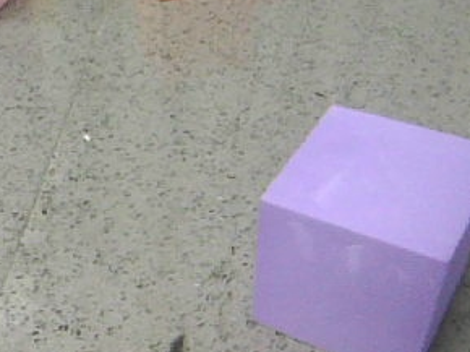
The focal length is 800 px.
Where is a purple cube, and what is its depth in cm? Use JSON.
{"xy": [373, 210], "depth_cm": 24.5}
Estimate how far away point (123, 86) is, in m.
0.411
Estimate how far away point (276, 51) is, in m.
0.428
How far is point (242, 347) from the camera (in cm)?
28.5
